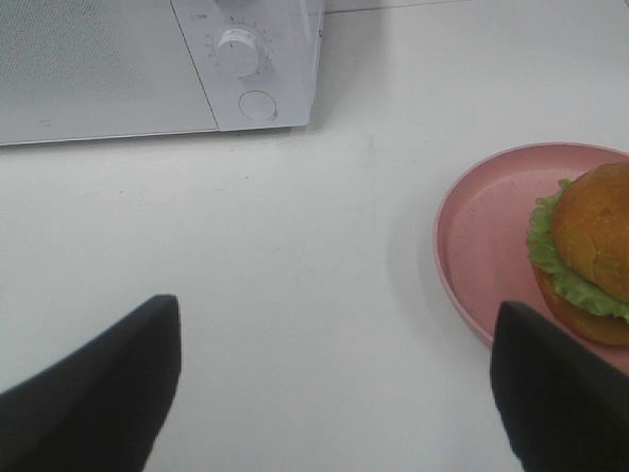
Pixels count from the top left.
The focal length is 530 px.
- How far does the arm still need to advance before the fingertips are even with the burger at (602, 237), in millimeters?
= 175
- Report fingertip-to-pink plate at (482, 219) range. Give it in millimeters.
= 329
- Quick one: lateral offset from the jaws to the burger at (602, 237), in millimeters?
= 154 to the right
